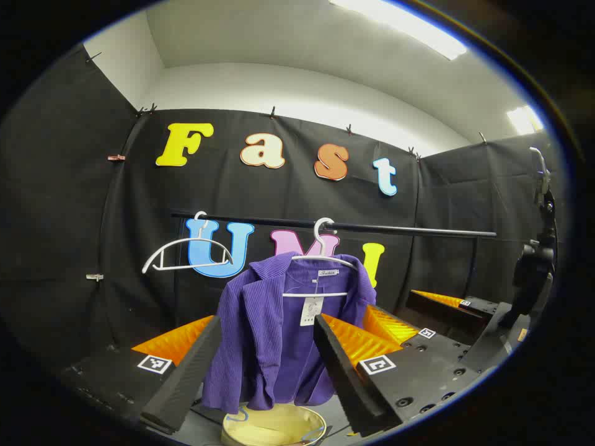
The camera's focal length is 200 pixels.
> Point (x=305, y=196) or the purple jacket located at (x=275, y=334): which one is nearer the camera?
It's the purple jacket located at (x=275, y=334).
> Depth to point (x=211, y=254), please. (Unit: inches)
It's about 34.0 in away.
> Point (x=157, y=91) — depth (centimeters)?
The depth is 91.2 cm.
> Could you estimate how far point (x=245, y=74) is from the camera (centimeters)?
109.8 cm or so.
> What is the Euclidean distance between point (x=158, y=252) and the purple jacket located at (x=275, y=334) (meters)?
0.372 m
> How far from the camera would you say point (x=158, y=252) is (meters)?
It's roughly 0.422 m from the lens.
